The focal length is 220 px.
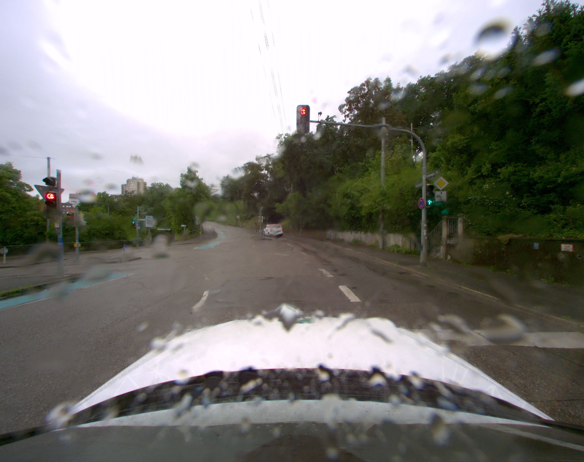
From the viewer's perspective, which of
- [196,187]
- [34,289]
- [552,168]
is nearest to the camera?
[552,168]

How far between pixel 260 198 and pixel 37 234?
1425 inches

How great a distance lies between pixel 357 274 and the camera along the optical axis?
8.11 meters

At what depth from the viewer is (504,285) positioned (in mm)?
5909

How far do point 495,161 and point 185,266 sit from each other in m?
13.1

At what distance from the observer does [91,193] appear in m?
66.6

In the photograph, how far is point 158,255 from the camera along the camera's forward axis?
15736 mm

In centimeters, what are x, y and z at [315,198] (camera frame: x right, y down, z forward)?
(283, -386, 2700)

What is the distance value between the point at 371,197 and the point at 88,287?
18.0 meters

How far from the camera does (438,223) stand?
12.4 m

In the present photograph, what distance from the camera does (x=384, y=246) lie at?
51.7 ft

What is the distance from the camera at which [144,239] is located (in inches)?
1226

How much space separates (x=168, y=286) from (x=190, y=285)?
0.64 metres

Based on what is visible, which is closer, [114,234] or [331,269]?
[331,269]

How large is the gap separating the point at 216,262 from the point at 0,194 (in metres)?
25.2

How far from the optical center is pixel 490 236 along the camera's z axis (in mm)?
7961

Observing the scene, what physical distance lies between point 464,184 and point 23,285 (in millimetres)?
15911

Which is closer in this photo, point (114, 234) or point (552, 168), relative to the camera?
point (552, 168)

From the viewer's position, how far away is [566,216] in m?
5.98

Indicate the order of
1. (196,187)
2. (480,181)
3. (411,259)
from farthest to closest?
1. (196,187)
2. (411,259)
3. (480,181)

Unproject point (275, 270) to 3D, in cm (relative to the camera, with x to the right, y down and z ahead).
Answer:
(-65, 154, 897)

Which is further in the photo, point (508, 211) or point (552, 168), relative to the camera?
point (508, 211)

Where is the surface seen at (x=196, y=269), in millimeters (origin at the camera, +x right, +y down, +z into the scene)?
(-4110, 1618, 9613)
